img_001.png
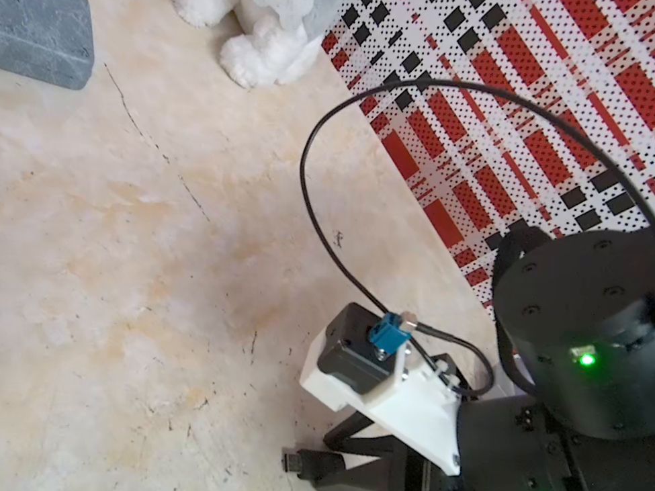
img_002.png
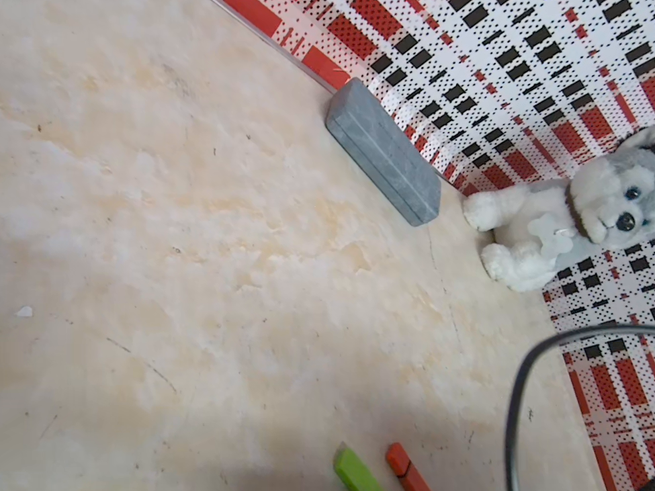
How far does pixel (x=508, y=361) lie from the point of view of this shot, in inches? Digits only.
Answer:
24.3
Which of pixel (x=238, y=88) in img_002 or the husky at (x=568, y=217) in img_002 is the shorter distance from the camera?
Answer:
pixel (x=238, y=88) in img_002
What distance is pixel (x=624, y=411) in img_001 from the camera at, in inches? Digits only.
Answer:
7.7
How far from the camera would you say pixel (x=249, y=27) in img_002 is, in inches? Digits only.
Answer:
19.8
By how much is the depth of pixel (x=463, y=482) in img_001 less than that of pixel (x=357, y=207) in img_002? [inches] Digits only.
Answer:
8.9
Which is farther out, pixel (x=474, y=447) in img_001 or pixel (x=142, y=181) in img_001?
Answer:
pixel (x=142, y=181) in img_001
